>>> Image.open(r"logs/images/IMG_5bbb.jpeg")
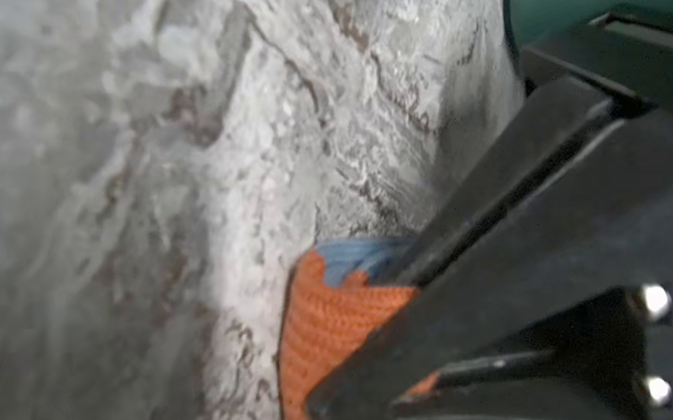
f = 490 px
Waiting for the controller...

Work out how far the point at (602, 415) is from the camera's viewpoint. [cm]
9.3 centimeters
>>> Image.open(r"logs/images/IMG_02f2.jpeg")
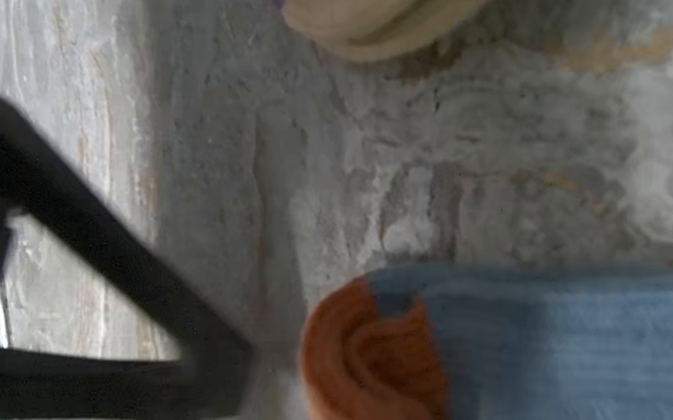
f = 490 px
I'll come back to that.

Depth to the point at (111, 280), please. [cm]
10.1 centimeters
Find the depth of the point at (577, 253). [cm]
7.6 centimeters
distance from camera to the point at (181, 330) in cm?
10.2 centimeters
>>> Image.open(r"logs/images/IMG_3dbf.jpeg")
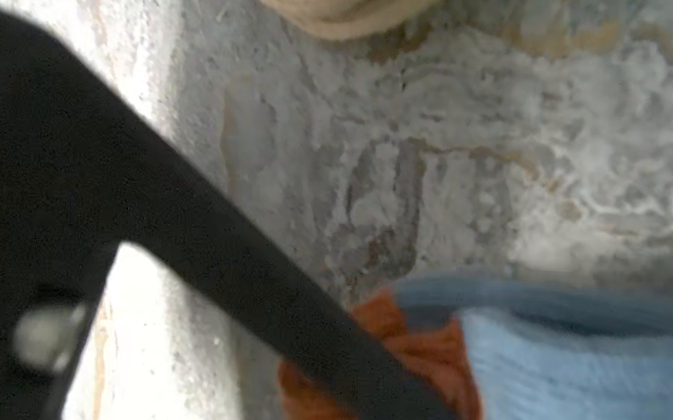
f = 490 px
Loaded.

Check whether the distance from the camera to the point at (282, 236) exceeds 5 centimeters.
yes
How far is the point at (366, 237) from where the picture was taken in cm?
10.1 centimeters
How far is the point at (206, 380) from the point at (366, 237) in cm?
5.8 centimeters
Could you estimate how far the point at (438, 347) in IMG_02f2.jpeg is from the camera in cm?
8.3 centimeters
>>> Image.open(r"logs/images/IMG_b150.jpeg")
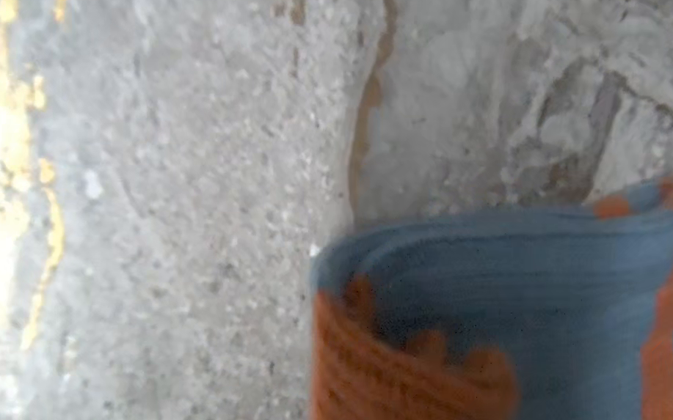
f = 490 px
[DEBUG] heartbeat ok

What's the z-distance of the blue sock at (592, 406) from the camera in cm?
9.9 centimeters
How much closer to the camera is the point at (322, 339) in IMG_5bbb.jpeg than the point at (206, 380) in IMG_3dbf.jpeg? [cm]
2.9 centimeters
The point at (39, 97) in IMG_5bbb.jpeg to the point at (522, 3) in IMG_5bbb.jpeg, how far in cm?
15.8 centimeters
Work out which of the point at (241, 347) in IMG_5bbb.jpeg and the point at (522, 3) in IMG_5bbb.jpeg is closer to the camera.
the point at (241, 347) in IMG_5bbb.jpeg
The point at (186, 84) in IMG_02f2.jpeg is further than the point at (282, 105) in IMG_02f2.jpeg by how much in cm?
2.2 centimeters
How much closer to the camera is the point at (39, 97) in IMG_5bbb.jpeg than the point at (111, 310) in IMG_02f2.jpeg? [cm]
9.4 centimeters
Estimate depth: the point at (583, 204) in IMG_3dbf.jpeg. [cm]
8.0 centimeters
